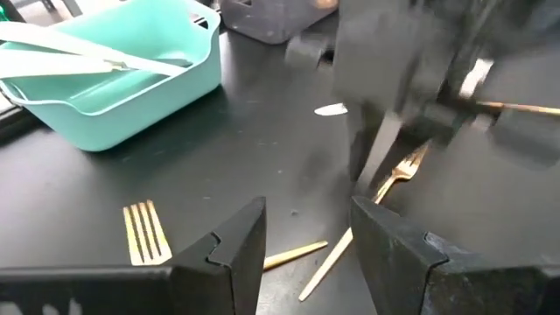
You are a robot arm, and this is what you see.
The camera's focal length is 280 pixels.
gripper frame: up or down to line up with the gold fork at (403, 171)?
It's down in the gripper's frame.
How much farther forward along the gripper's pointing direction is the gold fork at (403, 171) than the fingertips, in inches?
5.6 inches.
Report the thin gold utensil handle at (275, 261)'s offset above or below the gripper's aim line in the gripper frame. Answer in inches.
It's 3.5 inches down.
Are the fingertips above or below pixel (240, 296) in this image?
The fingertips appear above pixel (240, 296) in the image.
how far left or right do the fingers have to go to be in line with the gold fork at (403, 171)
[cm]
From here, 10.0 centimetres right.
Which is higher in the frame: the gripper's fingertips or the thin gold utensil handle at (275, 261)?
The gripper's fingertips are higher in the frame.
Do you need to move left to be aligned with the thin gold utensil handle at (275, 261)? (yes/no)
Yes
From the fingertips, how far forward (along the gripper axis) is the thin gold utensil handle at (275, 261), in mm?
79 millimetres along the approach axis.
